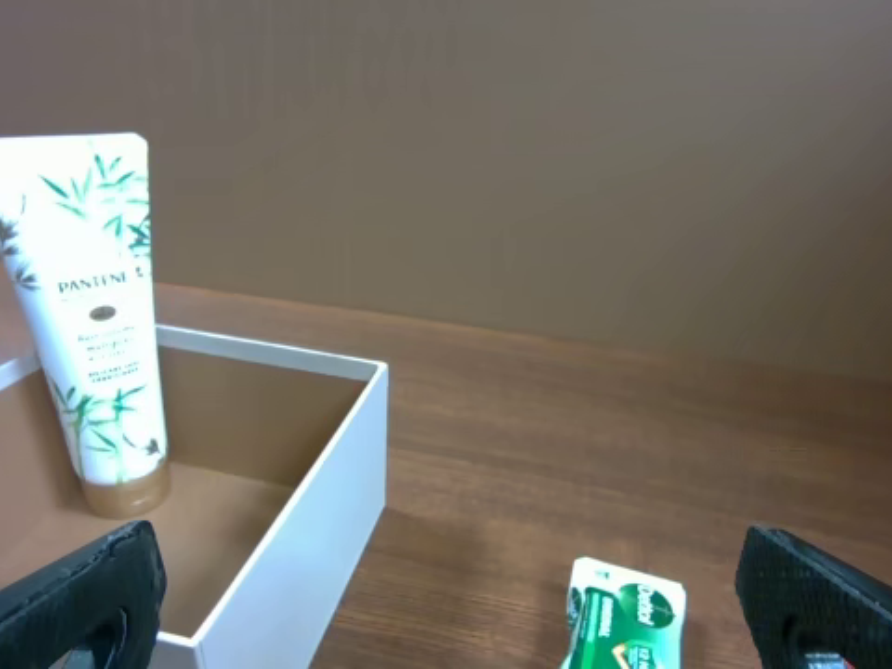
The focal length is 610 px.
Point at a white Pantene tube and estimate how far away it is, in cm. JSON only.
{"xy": [60, 186], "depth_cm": 28.0}
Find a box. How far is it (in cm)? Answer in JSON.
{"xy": [2, 485], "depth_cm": 30.7}
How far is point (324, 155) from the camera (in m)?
0.592
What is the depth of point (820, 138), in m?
0.515
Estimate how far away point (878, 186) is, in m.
0.524
